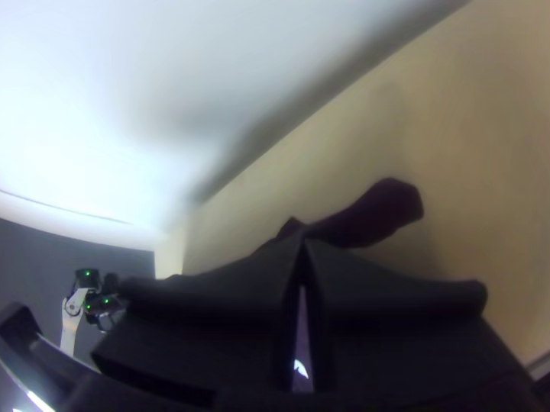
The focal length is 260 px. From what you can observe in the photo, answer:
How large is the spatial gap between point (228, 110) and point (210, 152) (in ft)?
0.63

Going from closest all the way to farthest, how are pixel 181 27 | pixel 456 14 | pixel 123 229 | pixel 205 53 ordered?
pixel 456 14 → pixel 181 27 → pixel 205 53 → pixel 123 229

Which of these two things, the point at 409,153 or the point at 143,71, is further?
the point at 143,71

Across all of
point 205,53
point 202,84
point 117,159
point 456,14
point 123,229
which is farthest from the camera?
point 123,229

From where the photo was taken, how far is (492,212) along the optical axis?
166mm

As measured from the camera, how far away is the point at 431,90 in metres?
0.22

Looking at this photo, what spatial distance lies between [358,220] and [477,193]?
0.397ft

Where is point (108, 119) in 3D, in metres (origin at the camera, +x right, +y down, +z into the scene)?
(-0.422, -0.196, 0.529)

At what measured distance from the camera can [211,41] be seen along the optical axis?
399 millimetres

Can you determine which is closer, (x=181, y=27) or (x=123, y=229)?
(x=181, y=27)

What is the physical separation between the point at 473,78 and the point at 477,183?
10.9 centimetres

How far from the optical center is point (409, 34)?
403 millimetres

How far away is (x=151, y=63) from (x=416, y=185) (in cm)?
49.6

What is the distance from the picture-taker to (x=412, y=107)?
0.771 feet

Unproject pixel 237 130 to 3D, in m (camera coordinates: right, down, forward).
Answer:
(-0.100, -0.196, 0.664)

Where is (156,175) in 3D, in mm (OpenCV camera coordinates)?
(-403, -94, 819)

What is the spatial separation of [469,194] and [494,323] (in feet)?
0.40

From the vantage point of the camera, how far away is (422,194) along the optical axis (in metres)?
0.22

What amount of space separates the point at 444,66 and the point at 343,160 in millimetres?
164

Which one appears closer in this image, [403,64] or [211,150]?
[403,64]

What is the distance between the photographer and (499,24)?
146 mm

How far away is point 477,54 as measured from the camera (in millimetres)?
173

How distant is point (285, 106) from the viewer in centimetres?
59.8
